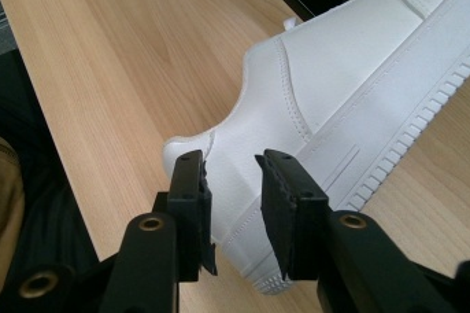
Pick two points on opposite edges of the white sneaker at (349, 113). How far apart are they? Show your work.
Actual size ≈ 9.4 cm
Endpoints: (267, 40), (399, 158)
Apparent size = √((399 − 267)² + (158 − 40)²) = 177 px
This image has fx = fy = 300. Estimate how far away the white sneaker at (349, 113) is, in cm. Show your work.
Depth = focal length × actual size / apparent size = 300 × 9.4 / 177 = 15.9 cm
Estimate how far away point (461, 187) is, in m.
0.203
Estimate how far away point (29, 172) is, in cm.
33.9
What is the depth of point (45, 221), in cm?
31.2
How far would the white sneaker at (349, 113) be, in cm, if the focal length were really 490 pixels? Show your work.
Depth = focal length × actual size / apparent size = 490 × 9.4 / 177 = 26.0 cm
